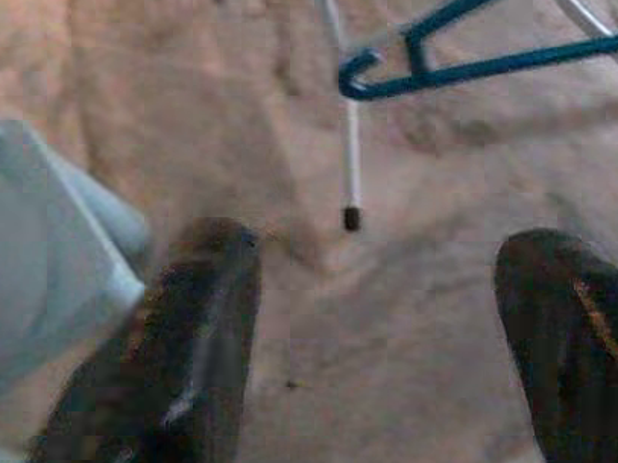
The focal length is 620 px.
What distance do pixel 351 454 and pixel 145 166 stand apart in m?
0.556

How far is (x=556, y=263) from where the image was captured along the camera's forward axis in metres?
0.078

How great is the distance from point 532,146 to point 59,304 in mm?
662

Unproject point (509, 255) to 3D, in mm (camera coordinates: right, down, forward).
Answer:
(31, 4, 94)

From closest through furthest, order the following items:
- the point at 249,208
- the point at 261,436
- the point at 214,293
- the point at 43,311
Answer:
the point at 214,293, the point at 43,311, the point at 261,436, the point at 249,208

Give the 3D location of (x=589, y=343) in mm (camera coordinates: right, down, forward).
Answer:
(31, 13, 67)

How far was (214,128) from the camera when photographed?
3.317 ft

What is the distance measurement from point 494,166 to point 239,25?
1.797ft

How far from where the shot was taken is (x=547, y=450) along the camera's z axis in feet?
0.256

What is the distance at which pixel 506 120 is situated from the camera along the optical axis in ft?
2.974

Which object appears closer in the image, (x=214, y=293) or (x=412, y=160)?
(x=214, y=293)

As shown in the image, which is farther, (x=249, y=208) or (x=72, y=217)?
(x=249, y=208)

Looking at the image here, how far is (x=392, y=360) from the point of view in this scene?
2.550 ft

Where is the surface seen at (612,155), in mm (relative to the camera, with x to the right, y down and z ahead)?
(435, -108, 846)

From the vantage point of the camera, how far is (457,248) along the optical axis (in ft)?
2.715

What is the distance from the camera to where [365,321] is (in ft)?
2.652

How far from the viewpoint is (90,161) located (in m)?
1.028

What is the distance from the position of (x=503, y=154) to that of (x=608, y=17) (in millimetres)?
326

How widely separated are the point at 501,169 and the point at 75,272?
0.588 metres

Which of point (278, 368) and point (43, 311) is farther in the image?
point (278, 368)

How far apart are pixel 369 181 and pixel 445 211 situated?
123mm

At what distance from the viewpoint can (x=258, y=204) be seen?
0.922 m

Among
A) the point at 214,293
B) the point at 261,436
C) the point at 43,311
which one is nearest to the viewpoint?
the point at 214,293
